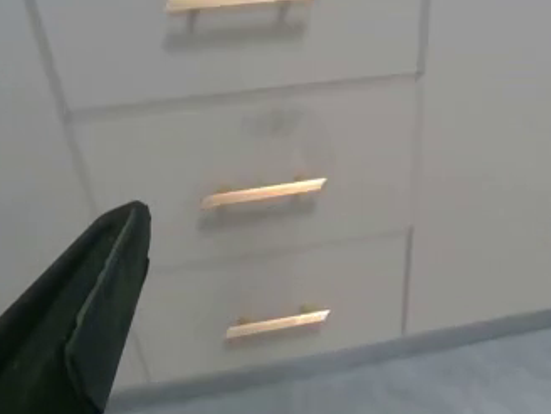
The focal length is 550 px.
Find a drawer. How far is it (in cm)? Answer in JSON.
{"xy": [136, 53], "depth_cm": 60.6}
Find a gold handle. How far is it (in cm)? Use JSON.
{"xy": [188, 2], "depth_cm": 57.5}
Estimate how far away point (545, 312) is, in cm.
108.8
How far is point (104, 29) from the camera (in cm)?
58.5
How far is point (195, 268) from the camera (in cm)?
79.7
